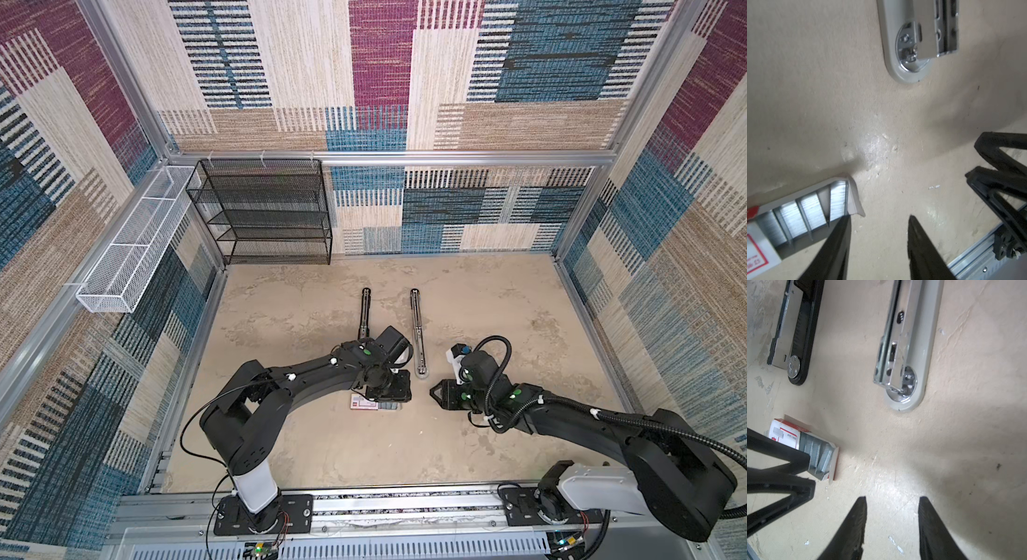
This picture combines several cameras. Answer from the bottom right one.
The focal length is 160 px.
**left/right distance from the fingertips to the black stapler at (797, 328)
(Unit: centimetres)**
left by 11.8 centimeters

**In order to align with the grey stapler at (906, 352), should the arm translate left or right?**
right

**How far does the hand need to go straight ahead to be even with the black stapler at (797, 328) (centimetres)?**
16.7 centimeters

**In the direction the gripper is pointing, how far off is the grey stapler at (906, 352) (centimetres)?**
5.9 centimeters

